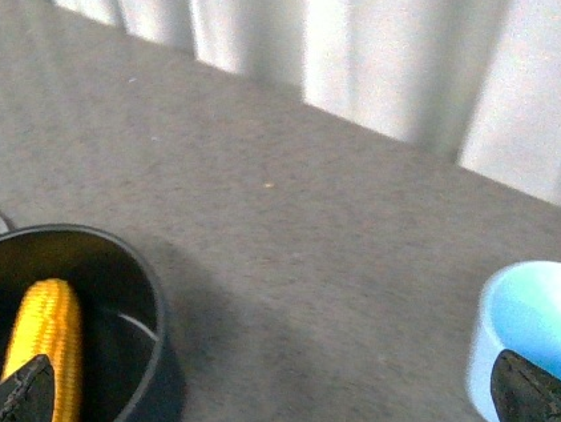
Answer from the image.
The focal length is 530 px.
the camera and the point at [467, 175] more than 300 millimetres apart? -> yes
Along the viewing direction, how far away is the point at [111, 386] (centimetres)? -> 34.0 centimetres
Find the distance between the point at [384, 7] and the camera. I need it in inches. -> 18.4 inches
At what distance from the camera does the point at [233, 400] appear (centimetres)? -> 33.8 centimetres
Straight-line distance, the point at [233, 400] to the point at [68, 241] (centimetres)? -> 15.1 centimetres
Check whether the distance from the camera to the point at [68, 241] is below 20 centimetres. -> no
